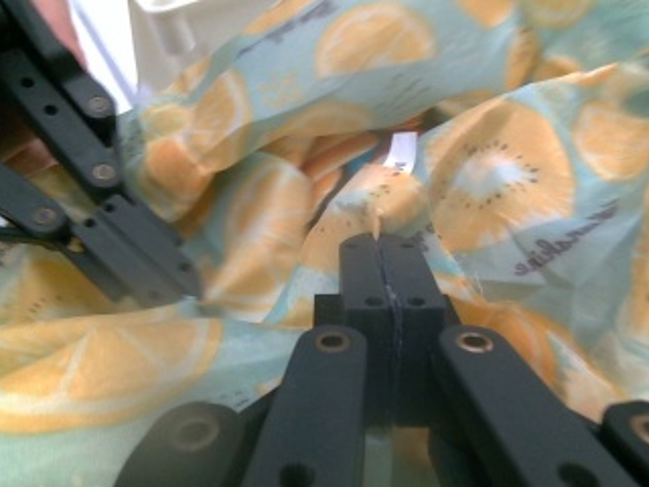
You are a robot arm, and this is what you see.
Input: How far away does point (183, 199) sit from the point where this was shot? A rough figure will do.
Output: 15 cm
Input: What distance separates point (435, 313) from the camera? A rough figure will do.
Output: 8 cm
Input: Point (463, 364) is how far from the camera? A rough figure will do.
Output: 6 cm
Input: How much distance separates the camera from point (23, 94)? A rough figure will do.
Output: 13 cm
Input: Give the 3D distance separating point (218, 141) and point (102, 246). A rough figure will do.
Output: 5 cm
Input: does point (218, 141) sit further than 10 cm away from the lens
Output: yep
